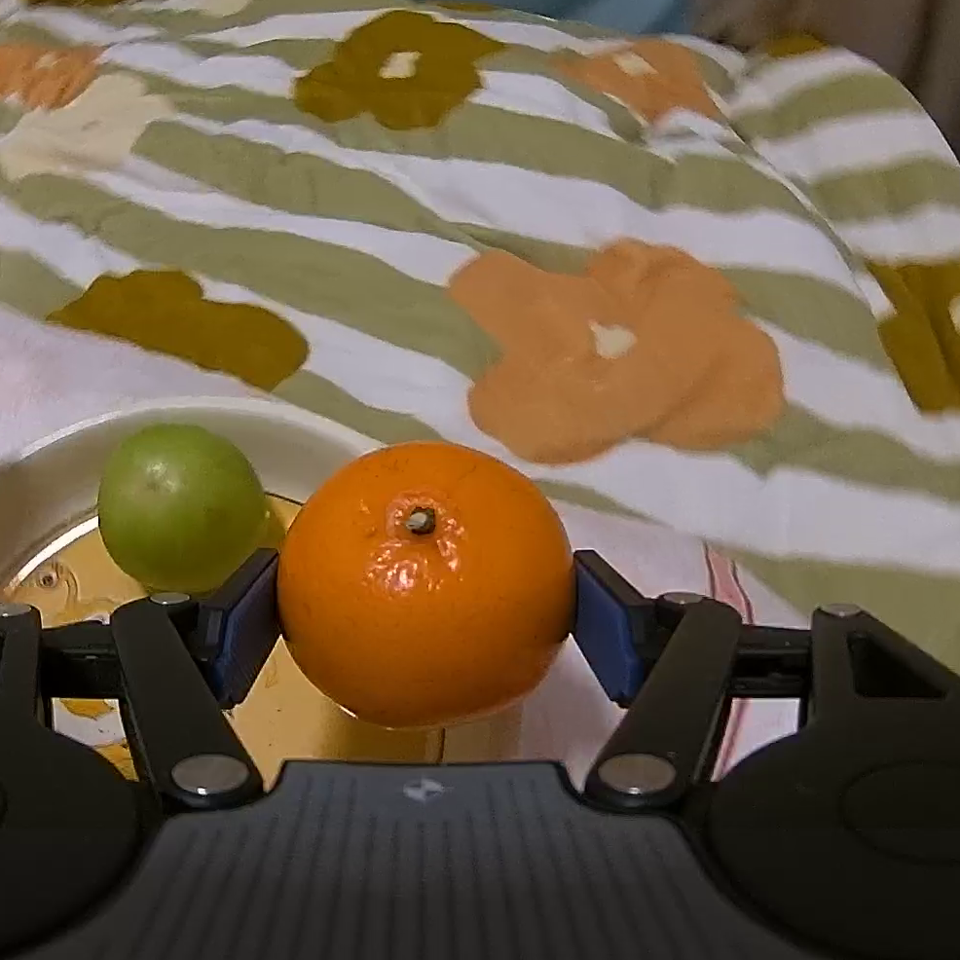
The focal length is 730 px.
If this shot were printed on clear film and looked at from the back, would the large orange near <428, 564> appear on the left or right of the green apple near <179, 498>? left
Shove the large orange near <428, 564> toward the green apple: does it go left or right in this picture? left
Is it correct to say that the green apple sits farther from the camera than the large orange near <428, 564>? yes
